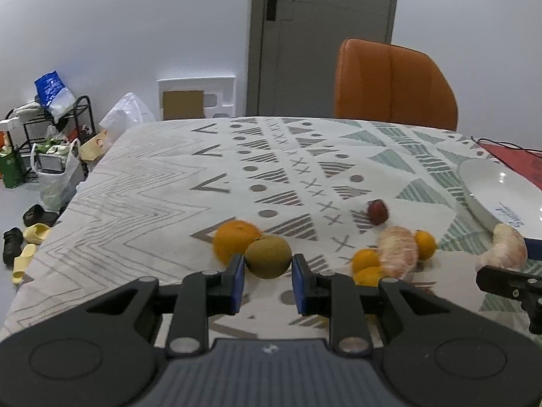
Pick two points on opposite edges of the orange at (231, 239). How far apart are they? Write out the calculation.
Actual size ≈ 3.7 cm
Endpoints: (216, 255), (249, 222)
Size in the image = √((249 − 216)² + (255 − 222)²) = 47 px
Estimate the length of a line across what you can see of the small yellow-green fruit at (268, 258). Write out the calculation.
Actual size ≈ 2.2 cm
Endpoints: (262, 237), (275, 277)
Size in the image = √((275 − 262)² + (277 − 237)²) = 42 px
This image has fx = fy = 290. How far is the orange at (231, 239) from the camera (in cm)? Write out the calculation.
Depth = focal length × actual size / size in the image = 290 × 3.7 / 47 = 22.8 cm
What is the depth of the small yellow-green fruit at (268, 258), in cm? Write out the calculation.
Depth = focal length × actual size / size in the image = 290 × 2.2 / 42 = 15.2 cm
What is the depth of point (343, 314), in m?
0.075
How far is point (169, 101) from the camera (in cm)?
154.5
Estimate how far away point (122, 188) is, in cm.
30.8
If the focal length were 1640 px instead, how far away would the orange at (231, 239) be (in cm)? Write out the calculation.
Depth = focal length × actual size / size in the image = 1640 × 3.7 / 47 = 129.1 cm
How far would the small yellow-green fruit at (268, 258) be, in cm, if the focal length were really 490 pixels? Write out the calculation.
Depth = focal length × actual size / size in the image = 490 × 2.2 / 42 = 25.7 cm
